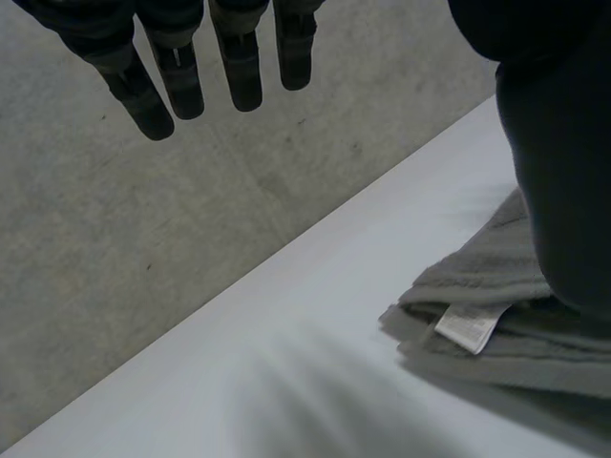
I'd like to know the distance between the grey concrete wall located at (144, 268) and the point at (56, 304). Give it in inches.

5

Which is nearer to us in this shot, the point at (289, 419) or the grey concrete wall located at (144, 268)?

point at (289, 419)

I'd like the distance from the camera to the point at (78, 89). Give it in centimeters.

52

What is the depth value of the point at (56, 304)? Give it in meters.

0.52

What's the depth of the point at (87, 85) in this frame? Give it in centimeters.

52

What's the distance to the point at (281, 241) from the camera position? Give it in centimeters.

66

